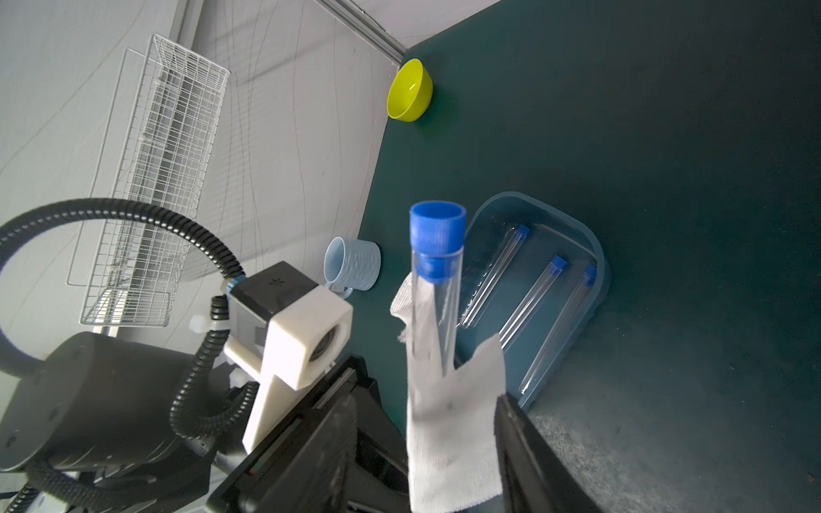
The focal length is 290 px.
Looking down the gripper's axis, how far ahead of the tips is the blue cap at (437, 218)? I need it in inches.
0.5 in.
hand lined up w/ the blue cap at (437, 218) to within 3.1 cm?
Nope.
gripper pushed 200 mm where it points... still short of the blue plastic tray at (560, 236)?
Yep.
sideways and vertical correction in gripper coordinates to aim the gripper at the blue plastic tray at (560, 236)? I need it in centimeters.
16.6 cm right; 5.0 cm down.
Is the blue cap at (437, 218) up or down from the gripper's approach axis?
Up.
